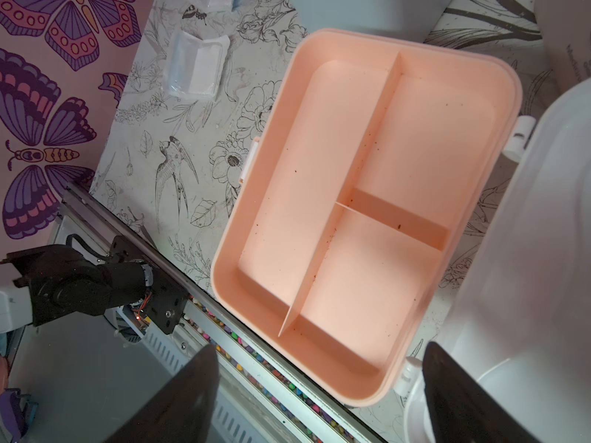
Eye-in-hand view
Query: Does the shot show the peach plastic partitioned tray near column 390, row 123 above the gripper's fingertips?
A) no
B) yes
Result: B
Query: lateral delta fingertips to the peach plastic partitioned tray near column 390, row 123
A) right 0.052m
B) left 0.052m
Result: A
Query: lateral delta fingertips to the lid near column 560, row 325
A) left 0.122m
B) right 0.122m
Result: B
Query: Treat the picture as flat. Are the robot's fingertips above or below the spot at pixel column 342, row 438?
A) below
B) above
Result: B
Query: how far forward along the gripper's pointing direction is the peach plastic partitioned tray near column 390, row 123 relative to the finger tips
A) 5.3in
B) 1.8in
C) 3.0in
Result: A
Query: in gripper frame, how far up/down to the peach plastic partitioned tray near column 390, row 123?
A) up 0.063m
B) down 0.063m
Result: A
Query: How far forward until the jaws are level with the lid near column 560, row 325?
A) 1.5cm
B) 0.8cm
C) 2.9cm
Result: C
